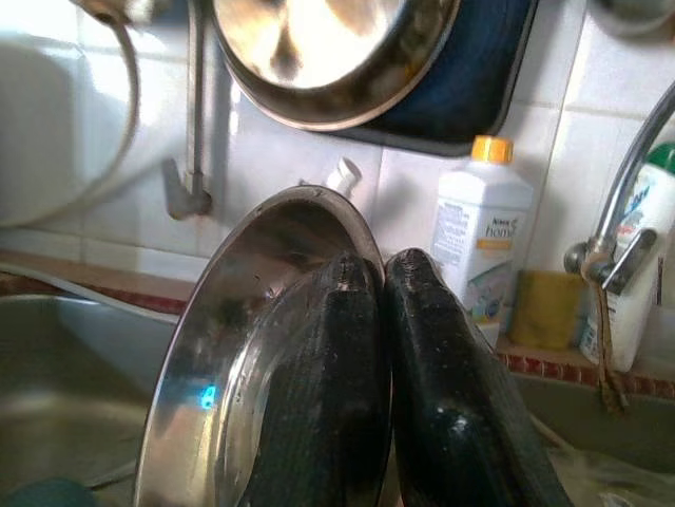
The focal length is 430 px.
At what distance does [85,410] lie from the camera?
19.49 inches

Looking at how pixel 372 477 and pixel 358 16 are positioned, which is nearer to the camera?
pixel 372 477

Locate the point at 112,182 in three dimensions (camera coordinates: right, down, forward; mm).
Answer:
(-283, -81, 539)

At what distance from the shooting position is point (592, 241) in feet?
1.554

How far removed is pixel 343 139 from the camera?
50.0 centimetres

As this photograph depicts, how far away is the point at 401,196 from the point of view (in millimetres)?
508

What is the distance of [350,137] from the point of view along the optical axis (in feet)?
1.613

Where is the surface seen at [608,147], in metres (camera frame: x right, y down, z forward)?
(0.304, -0.110, 0.472)

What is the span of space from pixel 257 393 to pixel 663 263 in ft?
1.435

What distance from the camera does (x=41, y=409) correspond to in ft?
1.601

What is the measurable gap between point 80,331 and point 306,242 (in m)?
0.433

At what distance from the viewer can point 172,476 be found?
0.180 m

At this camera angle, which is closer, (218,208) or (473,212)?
(473,212)

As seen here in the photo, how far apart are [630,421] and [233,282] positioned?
46.4 cm

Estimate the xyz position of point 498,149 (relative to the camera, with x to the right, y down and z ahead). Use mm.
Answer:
(159, -94, 416)

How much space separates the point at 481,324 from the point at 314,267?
12.13 inches

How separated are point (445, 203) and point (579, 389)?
0.241 m

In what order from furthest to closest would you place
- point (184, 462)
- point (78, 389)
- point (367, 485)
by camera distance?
point (78, 389) > point (184, 462) > point (367, 485)

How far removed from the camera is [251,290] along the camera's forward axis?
20.0cm

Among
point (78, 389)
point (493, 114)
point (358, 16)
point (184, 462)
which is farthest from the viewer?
point (78, 389)

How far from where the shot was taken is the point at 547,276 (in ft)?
1.571

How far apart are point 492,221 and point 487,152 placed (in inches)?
2.73

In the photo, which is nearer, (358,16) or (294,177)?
(358,16)
